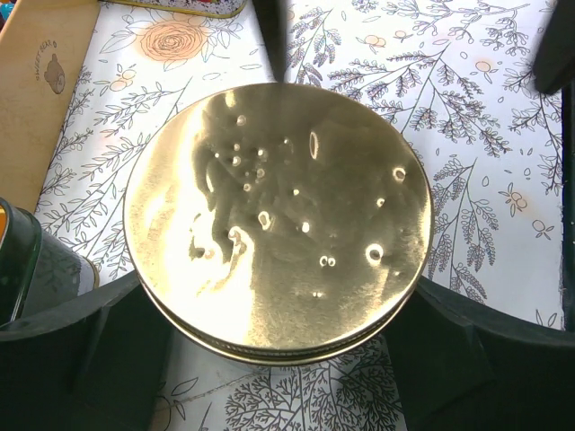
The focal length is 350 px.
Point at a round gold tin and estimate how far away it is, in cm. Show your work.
Location: (278, 204)
Edge pixels: (125, 224), (431, 224)
Apparent span = 431 - 125 = 306 px
Physical span ≈ 7.7 cm
Distance = focal length · physical span / apparent span = 350 · 7.7 / 306 = 8.8 cm
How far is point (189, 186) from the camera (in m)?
0.093
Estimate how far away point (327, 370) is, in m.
0.135
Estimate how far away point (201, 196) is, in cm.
9.1
